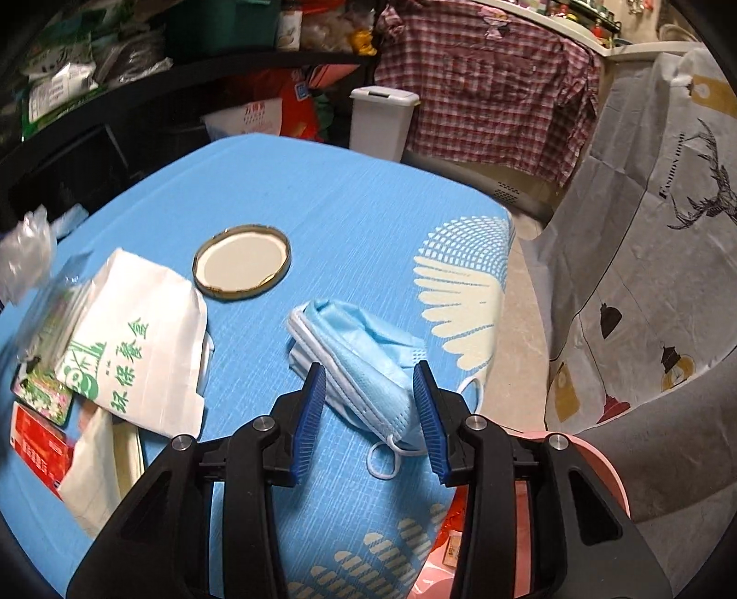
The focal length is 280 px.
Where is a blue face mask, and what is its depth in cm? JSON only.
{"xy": [359, 355], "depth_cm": 13.6}
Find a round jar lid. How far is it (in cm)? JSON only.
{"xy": [242, 262], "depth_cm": 19.7}
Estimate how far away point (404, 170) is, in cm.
34.6
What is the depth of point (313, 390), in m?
0.097
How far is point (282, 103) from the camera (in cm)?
59.1
